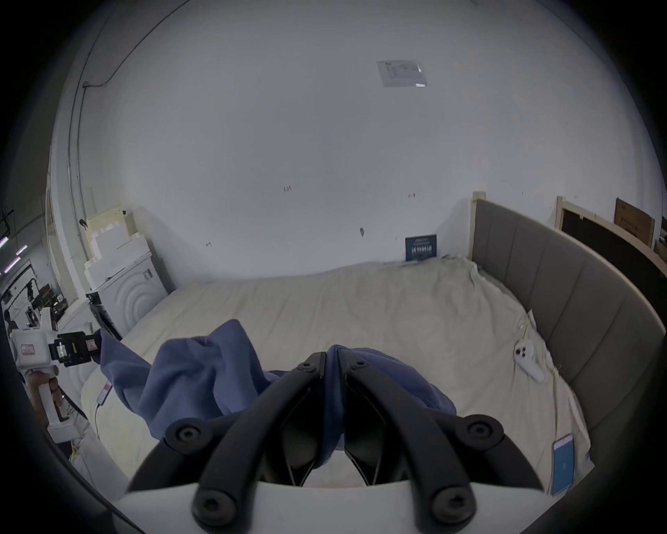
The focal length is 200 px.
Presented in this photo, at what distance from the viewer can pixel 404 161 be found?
0.824 m

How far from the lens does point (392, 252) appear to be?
1.038m

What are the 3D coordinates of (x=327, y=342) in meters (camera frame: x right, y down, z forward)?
(-0.022, 0.240, 0.603)

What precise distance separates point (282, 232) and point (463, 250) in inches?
40.54

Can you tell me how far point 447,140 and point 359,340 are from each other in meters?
0.991

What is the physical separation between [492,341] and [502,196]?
871 millimetres

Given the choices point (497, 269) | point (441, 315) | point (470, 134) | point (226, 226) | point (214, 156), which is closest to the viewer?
point (441, 315)

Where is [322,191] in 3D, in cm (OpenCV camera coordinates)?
(-5.9, -38.0, 93.3)

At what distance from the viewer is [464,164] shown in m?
0.775

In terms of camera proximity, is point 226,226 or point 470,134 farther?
point 226,226

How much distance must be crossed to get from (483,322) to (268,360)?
0.699 m

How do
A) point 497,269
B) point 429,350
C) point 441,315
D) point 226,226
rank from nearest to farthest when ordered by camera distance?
point 429,350
point 441,315
point 497,269
point 226,226

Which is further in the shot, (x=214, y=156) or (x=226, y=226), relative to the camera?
(x=226, y=226)

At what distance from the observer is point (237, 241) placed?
1.103 m

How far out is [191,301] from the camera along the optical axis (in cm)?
99.9

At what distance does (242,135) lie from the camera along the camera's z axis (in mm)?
817

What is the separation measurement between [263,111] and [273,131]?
0.136 metres

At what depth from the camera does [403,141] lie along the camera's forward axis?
30.67 inches

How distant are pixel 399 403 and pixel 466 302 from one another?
706mm

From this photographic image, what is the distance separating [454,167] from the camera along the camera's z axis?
794mm

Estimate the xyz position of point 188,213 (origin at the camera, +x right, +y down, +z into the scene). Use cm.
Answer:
(-96.3, -35.5, 105.0)

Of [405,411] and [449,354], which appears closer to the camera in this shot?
[405,411]

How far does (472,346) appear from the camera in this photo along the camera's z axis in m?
0.440
